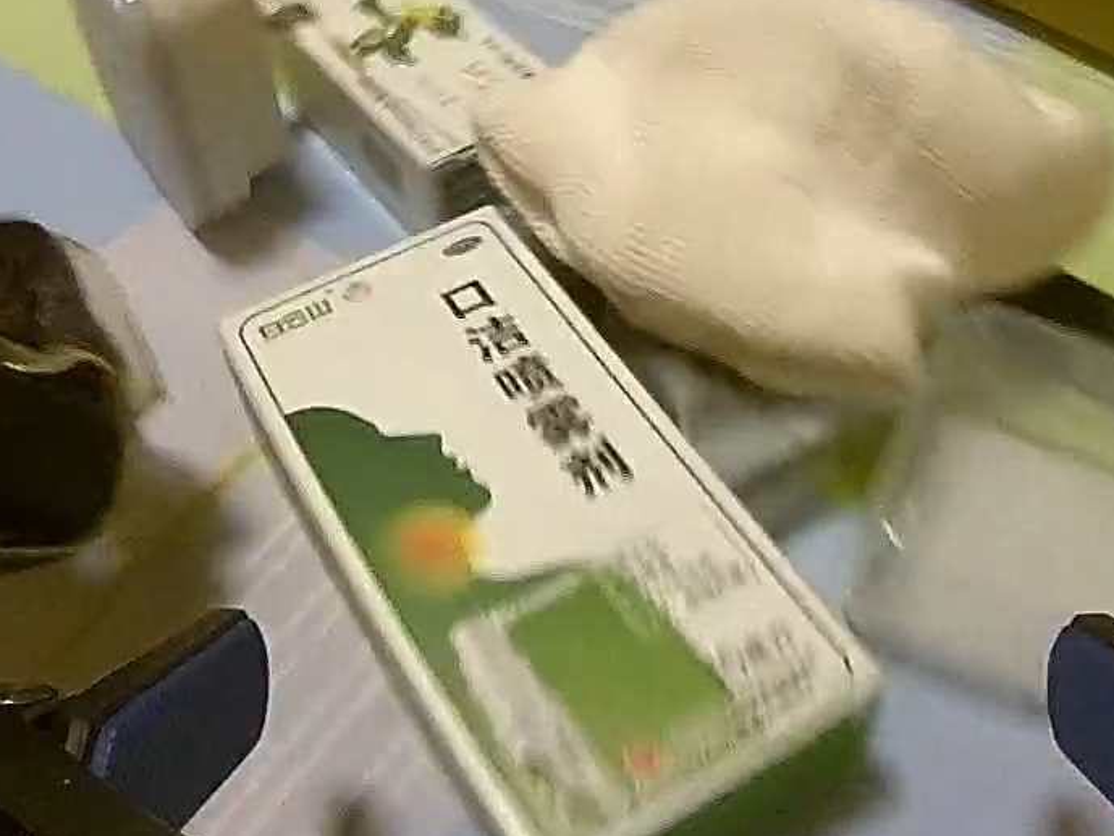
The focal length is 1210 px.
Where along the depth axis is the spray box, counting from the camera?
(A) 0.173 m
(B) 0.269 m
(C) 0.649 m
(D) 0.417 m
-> (A) 0.173 m
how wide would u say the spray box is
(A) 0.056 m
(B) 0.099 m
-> (A) 0.056 m
